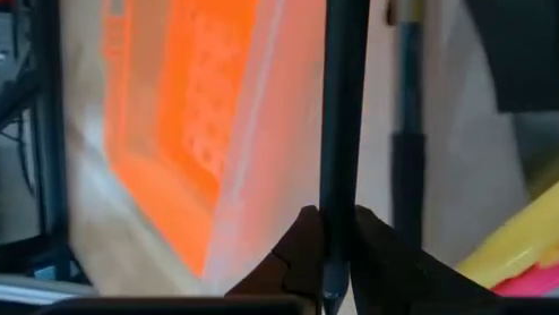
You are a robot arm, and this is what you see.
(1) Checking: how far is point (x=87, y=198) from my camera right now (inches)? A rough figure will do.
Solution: 16 in
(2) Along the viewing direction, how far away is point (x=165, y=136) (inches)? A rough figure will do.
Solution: 9 in
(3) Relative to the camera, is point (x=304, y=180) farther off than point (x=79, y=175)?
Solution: No
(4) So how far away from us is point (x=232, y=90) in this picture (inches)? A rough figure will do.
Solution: 7 in
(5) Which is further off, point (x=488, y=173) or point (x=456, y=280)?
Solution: Point (x=488, y=173)
